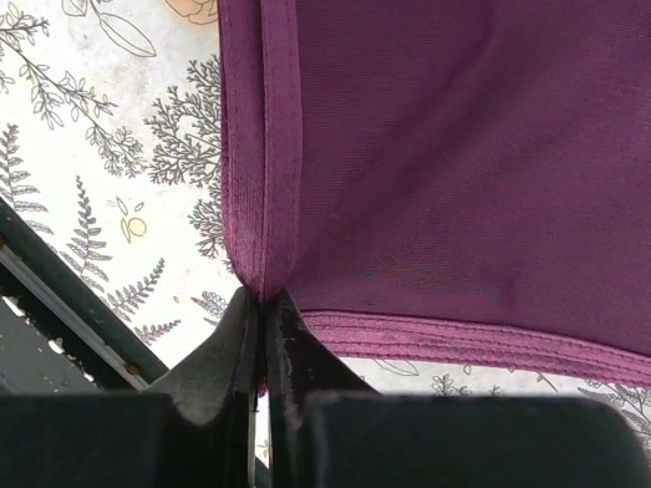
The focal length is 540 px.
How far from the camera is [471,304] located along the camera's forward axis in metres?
0.19

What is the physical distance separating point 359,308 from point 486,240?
48 mm

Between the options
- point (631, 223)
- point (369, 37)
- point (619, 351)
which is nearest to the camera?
point (369, 37)

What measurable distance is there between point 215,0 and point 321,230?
7.8cm

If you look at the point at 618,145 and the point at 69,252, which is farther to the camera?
the point at 69,252

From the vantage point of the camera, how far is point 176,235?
0.639ft

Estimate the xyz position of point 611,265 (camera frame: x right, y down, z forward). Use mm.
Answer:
(92, 7, 186)

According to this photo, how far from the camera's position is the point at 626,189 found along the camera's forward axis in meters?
0.17

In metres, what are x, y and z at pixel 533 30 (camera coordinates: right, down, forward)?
(0.057, -0.060, 0.155)

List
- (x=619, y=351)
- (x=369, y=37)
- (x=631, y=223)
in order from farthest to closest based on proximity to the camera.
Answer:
(x=619, y=351), (x=631, y=223), (x=369, y=37)

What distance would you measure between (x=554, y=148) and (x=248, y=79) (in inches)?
3.74

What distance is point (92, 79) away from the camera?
0.553ft

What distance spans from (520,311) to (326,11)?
4.71 inches

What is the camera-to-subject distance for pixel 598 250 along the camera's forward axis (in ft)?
0.60

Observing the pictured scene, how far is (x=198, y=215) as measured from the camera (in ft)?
0.62

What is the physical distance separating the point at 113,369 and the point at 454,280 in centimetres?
15.2

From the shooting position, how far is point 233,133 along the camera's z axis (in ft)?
0.56

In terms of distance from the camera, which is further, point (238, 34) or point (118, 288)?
point (118, 288)

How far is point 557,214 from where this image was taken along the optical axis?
0.585 ft

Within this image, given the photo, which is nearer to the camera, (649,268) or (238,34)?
(238,34)

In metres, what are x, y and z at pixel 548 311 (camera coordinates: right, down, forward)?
(0.076, 0.023, 0.195)

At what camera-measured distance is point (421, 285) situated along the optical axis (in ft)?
0.62

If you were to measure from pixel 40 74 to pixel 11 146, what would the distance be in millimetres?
31
